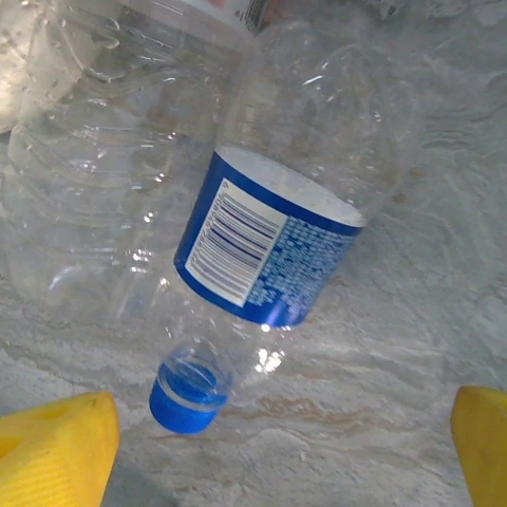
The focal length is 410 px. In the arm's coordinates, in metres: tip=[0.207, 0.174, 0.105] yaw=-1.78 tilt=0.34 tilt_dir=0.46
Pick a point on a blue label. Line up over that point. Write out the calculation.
Blue label: pixel (257, 254)
Spot straight below the gripper: (329, 297)
Offset right in the picture ≈ -0.016 m
Offset up in the picture ≈ 0.029 m
Picture right, in the arm's axes = (cos(yaw), sin(yaw)) = (cos(-1.78), sin(-1.78)) = (-0.208, -0.978)
Picture up, in the arm's axes = (-sin(yaw), cos(yaw)) = (0.978, -0.208)
Move = offset right · picture right + offset up · picture up = -0.016 · (-0.208, -0.978) + 0.029 · (0.978, -0.208) = (0.032, 0.010) m
New position = tip + move = (0.207, 0.174) + (0.032, 0.010) = (0.239, 0.184) m
Distance to move = √(0.032² + 0.010²) = 0.034 m
Lined up before the move (within 0.02 m)? 0.034 ≥ 0.02, so no
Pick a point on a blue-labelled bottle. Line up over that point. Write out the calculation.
Blue-labelled bottle: pixel (318, 134)
Spot straight below the gripper: (329, 297)
Offset right in the picture ≈ -0.005 m
Offset up in the picture ≈ 0.070 m
Picture right, in the arm's axes = (cos(yaw), sin(yaw)) = (cos(-1.78), sin(-1.78)) = (-0.208, -0.978)
Picture up, in the arm's axes = (-sin(yaw), cos(yaw)) = (0.978, -0.208)
Move = offset right · picture right + offset up · picture up = -0.005 · (-0.208, -0.978) + 0.070 · (0.978, -0.208) = (0.070, -0.010) m
New position = tip + move = (0.207, 0.174) + (0.070, -0.010) = (0.277, 0.164) m
Distance to move = √(0.070² + (-0.010)²) = 0.071 m
Lined up before the move (within 0.02 m)? 0.071 ≥ 0.02, so no
